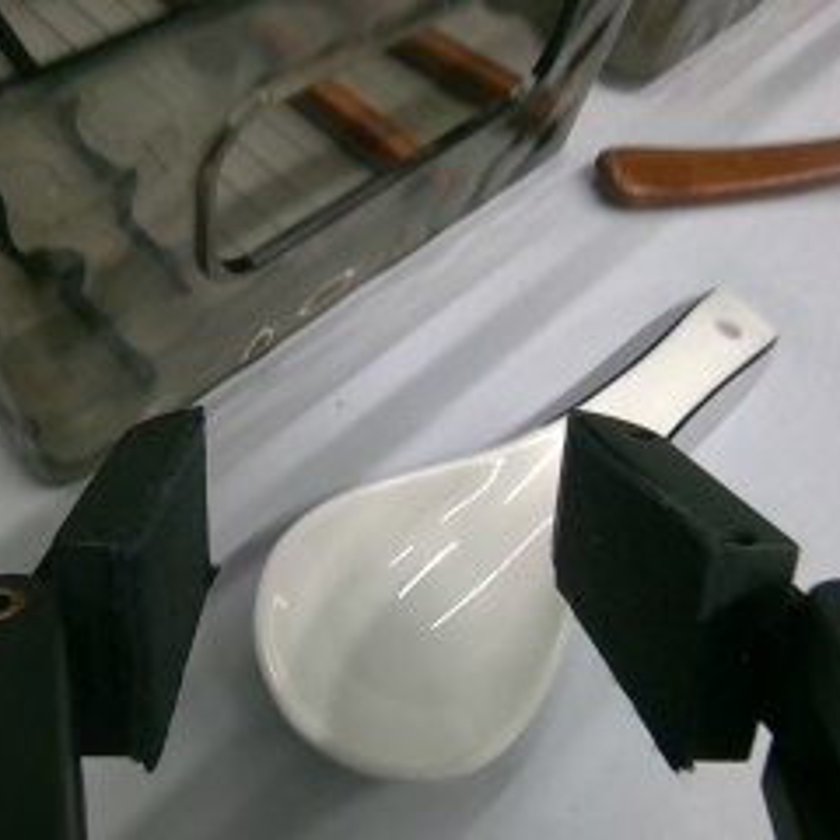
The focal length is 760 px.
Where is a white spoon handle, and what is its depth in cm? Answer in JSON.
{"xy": [719, 341], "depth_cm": 16.2}
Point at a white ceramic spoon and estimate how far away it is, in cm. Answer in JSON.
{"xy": [414, 617], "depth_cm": 10.4}
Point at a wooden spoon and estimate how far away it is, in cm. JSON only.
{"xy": [645, 176], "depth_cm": 17.7}
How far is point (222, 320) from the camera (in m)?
0.126
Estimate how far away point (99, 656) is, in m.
0.069
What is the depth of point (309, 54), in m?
0.092
